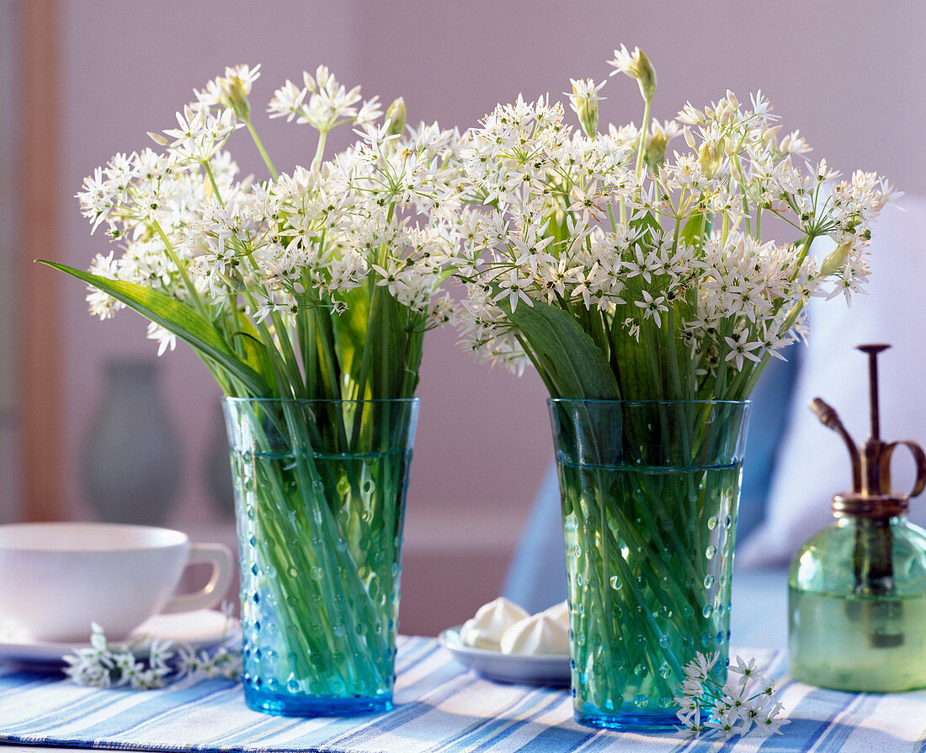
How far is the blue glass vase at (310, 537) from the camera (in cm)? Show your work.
Edge pixels: (322, 401), (318, 716)
Real size ≈ 13.9 cm
Size in pixels = √((322 - 318)² + (716 - 401)²) = 315 px
Focal length ≈ 2670 px
Distance = focal length × real size / size in pixels = 2670 × 13.9 / 315 = 117.8 cm
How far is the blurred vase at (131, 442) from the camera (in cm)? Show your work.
Edge pixels: (137, 360), (129, 523)
Real size ≈ 18.0 cm
Size in pixels = √((137 - 129)² + (523 - 360)²) = 163 px
Distance = focal length × real size / size in pixels = 2670 × 18.0 / 163 = 294.8 cm
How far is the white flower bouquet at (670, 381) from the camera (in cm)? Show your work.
Edge pixels: (795, 132), (576, 716)
Real size ≈ 26.8 cm
Size in pixels = √((795 - 576)² + (716 - 132)²) = 624 px
Distance = focal length × real size / size in pixels = 2670 × 26.8 / 624 = 114.7 cm
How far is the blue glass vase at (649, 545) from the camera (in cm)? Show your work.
Edge pixels: (649, 401), (649, 729)
Real size ≈ 14.1 cm
Size in pixels = 729 - 401 = 328 px
Distance = focal length × real size / size in pixels = 2670 × 14.1 / 328 = 114.8 cm
